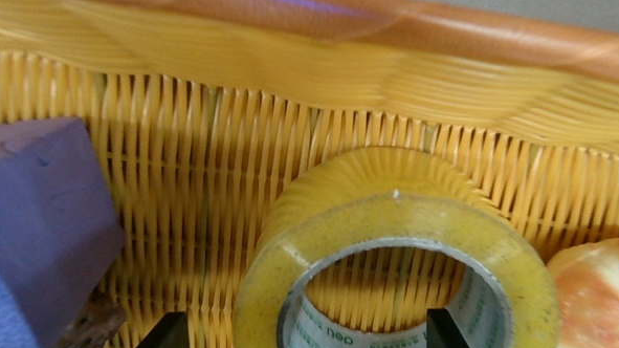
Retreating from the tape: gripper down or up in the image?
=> Down
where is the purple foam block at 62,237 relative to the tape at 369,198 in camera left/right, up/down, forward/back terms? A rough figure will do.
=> 10 cm to the left, 1 cm down and 1 cm forward
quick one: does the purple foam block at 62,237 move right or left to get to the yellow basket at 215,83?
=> Right
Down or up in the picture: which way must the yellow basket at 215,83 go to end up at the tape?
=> Down
